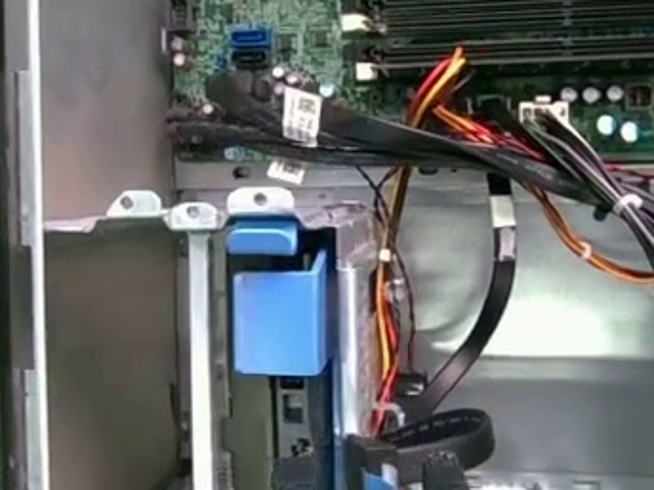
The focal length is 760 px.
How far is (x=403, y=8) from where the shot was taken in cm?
31.2

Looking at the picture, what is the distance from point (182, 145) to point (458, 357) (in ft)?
0.49

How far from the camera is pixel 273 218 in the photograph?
194 millimetres

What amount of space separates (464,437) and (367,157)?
107 mm

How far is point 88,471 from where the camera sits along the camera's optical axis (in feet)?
0.86

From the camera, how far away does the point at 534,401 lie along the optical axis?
0.34 meters

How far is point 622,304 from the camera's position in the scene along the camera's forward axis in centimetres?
33.2

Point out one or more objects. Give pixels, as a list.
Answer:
- black disk wire [464,433]

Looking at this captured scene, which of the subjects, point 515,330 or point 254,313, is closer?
point 254,313

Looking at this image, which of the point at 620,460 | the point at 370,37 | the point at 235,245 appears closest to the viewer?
the point at 235,245

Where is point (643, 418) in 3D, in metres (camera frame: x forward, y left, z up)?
(0.335, -0.137, -0.075)

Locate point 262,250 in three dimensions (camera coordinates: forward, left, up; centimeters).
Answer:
(19.0, 1.6, -0.1)

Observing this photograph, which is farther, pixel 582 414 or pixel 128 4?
pixel 582 414

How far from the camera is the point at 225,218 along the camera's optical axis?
19.4cm

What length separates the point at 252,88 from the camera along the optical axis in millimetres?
282

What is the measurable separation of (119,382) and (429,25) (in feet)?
0.62

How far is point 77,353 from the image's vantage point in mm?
257

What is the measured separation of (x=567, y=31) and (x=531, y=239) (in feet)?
0.30
